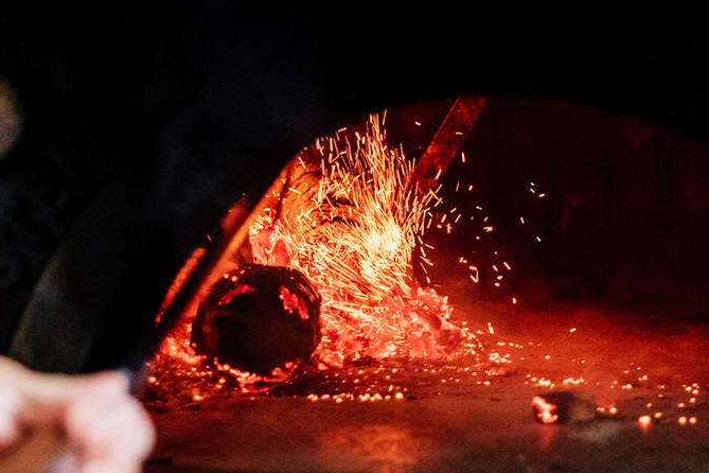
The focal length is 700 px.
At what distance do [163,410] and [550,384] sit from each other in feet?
5.15

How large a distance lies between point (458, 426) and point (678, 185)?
2.67 meters

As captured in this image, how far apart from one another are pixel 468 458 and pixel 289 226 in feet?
6.38

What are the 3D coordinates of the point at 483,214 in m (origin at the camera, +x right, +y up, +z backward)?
(0.82, 0.13, -4.42)

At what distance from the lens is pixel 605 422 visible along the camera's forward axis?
235 cm

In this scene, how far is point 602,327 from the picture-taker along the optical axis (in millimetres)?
3809

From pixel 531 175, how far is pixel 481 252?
57cm

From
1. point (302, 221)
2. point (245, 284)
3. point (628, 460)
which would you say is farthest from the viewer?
point (302, 221)

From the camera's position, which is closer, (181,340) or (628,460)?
(628,460)

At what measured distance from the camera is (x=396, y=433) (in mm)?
2326

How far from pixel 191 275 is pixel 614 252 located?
3.08 m

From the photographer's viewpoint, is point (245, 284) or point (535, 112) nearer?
point (245, 284)

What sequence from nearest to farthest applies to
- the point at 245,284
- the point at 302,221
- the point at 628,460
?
the point at 628,460 < the point at 245,284 < the point at 302,221

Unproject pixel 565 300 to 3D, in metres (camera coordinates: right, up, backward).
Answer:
(1.30, -0.40, -4.29)

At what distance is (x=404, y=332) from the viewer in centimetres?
362

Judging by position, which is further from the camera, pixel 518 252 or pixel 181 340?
pixel 518 252

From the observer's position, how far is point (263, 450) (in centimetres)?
218

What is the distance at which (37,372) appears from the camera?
181 centimetres

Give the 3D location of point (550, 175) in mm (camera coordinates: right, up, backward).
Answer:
(1225, 378, -4368)

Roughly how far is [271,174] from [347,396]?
1.17 metres

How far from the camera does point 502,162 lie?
4371 mm

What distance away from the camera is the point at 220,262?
2283 millimetres

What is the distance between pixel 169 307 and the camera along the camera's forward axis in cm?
205
